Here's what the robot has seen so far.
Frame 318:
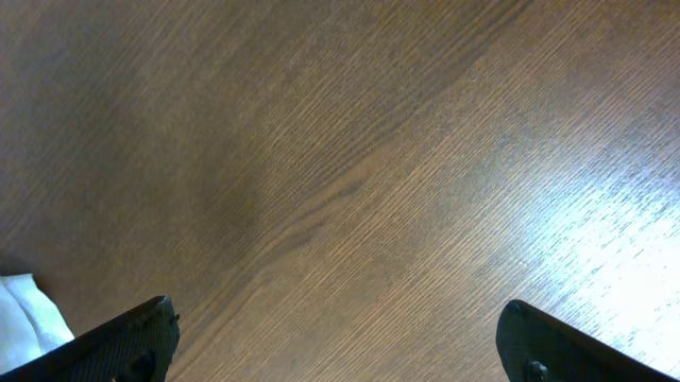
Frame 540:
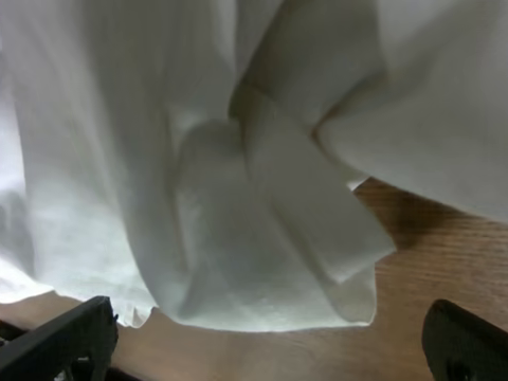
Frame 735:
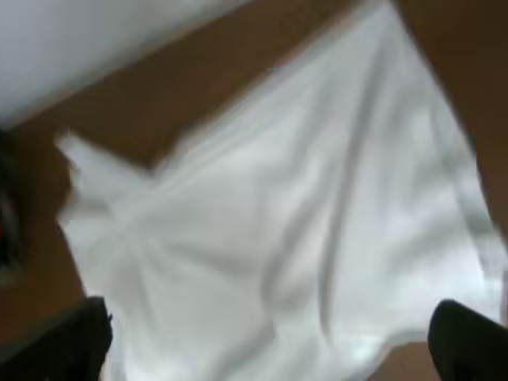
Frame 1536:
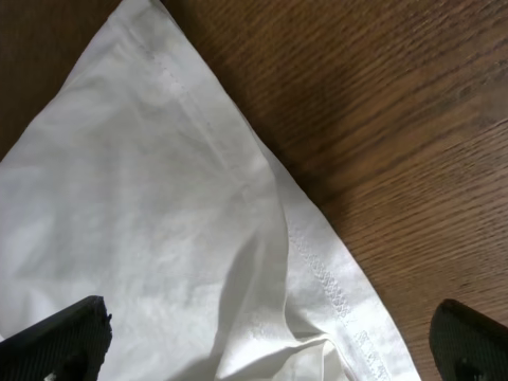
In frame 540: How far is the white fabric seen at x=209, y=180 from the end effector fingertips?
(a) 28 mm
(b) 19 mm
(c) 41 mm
c
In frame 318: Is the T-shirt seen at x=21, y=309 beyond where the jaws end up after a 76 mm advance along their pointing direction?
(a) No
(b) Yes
b
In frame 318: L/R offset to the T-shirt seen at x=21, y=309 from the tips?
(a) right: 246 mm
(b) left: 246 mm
b
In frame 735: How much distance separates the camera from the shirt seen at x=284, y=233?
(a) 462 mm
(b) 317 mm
a
